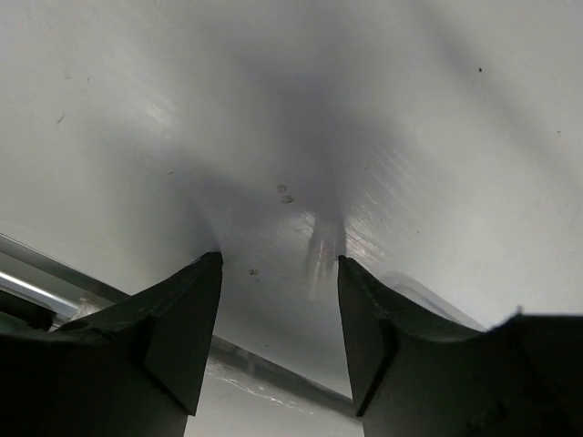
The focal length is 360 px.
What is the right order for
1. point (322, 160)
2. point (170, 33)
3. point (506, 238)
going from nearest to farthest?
point (170, 33) → point (322, 160) → point (506, 238)

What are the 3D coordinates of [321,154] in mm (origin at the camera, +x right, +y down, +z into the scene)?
(11, -24, 128)

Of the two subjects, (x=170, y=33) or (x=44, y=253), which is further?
(x=44, y=253)

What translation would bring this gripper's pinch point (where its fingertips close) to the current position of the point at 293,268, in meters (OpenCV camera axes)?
(0.007, 0.004, 0.008)

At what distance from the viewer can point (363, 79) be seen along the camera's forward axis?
115 millimetres

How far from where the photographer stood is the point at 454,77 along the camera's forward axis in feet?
0.383

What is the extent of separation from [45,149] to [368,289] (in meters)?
0.116

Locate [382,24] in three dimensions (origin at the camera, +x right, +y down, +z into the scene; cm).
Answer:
(2.7, -5.9, 10.7)

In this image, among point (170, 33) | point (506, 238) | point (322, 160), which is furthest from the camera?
point (506, 238)

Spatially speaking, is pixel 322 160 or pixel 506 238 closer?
pixel 322 160

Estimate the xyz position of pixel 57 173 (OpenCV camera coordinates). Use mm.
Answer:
(-83, -17, 126)

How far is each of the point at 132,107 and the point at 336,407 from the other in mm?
200

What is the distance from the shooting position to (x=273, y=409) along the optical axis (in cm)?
20.9

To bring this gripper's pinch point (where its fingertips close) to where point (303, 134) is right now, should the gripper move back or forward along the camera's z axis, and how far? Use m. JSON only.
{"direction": "back", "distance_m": 0.025}

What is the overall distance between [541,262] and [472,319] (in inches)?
1.71

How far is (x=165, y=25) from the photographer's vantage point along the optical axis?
0.338ft

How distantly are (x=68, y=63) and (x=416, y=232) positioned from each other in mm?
138

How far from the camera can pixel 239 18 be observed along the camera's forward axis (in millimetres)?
103

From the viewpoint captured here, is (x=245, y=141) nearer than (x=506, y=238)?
Yes

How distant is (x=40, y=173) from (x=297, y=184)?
92 mm

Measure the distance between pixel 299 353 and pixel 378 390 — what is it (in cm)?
11.4

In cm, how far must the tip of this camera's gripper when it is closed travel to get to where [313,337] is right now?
5.8

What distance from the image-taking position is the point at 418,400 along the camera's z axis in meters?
0.061

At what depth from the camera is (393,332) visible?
0.239 ft

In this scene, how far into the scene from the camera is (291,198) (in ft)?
0.453

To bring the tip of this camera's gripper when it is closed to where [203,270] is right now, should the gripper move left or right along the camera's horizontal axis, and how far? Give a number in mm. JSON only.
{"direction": "left", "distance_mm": 25}

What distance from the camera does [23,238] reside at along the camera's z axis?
14.0 cm
